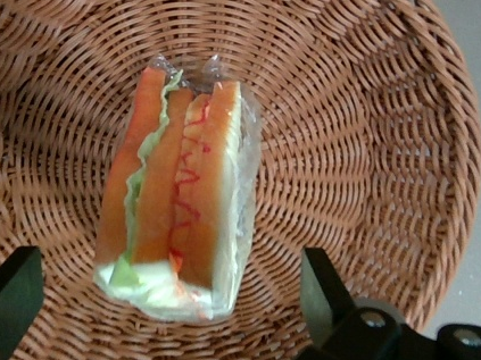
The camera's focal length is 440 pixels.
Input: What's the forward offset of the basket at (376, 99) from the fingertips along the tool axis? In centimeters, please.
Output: 10.2 cm.
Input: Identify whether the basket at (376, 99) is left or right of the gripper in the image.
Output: Right.
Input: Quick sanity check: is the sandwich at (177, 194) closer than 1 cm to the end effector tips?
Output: No.
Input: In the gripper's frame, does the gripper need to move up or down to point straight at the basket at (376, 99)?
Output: Up.
